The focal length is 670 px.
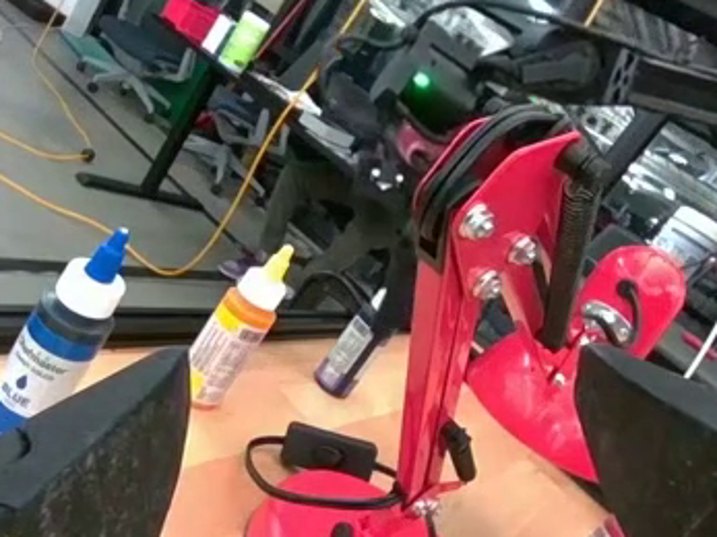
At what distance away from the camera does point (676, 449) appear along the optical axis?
8.2cm

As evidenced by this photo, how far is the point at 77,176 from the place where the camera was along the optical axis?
2726 mm

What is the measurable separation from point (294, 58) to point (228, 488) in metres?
2.897

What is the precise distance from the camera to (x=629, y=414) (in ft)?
0.302

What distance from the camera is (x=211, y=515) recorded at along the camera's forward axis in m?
0.355

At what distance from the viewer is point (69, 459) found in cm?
6.7

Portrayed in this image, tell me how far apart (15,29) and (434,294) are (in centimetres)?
429.3

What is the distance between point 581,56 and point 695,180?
2918mm

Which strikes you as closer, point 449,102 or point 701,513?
point 701,513

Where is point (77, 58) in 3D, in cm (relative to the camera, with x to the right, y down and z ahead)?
(-155.0, -115.6, 355.7)

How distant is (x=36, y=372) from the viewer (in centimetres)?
29.0

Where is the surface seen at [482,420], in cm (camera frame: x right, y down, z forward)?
(13.4, 16.6, 74.4)

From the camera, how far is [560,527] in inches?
24.62

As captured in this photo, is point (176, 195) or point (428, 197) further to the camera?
point (176, 195)

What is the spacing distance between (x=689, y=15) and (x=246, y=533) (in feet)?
7.688

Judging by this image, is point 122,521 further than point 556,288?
No

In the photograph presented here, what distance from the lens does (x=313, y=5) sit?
341.4 cm

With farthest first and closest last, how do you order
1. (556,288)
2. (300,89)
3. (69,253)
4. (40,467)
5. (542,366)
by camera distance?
(300,89), (69,253), (542,366), (556,288), (40,467)

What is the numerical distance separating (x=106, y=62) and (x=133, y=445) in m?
3.806

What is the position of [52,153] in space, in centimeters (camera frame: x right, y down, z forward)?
(-130.9, -49.0, 276.0)

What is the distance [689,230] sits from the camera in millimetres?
1484

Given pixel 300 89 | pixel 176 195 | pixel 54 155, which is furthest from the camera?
pixel 176 195

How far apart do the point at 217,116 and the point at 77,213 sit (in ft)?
3.471
